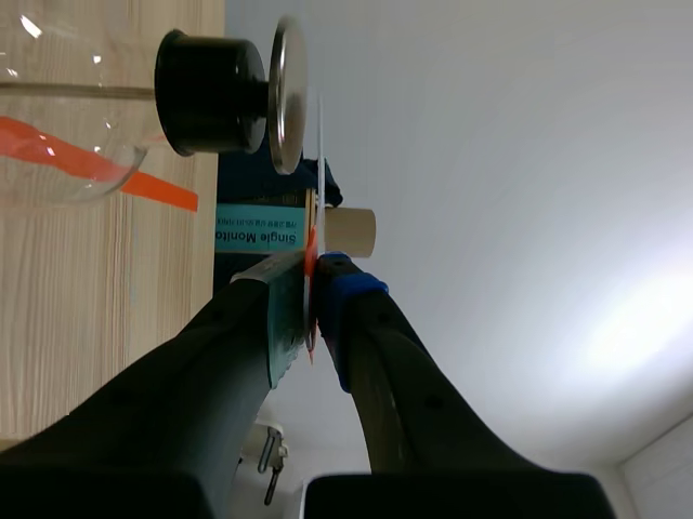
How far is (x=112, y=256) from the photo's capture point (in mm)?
303

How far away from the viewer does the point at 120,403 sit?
0.061m

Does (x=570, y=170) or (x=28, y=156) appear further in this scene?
(x=570, y=170)

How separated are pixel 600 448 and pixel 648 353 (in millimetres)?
838

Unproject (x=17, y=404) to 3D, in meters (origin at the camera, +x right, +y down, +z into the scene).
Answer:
(-0.180, 0.079, 0.223)

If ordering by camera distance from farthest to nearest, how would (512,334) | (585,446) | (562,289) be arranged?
1. (585,446)
2. (512,334)
3. (562,289)

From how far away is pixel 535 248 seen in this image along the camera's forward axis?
3.900 feet

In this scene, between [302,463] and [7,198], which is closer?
[7,198]

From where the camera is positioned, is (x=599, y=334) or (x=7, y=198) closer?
(x=7, y=198)

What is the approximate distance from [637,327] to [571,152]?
768mm

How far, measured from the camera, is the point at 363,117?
955mm

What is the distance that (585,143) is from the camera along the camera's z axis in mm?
963

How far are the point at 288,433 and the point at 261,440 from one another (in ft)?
0.474

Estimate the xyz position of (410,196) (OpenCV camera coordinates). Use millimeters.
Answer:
(148, -157, 1095)

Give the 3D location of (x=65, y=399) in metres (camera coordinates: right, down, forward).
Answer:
(-0.178, 0.088, 0.258)

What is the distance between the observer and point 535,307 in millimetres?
1362

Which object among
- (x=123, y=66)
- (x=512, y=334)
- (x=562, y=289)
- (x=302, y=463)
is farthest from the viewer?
(x=302, y=463)

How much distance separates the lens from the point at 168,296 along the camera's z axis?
0.396 m

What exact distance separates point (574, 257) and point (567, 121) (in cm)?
43.5

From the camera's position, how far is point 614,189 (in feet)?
3.414

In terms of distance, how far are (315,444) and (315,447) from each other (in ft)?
0.093

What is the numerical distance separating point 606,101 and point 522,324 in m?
0.779

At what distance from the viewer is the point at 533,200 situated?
1.078 m
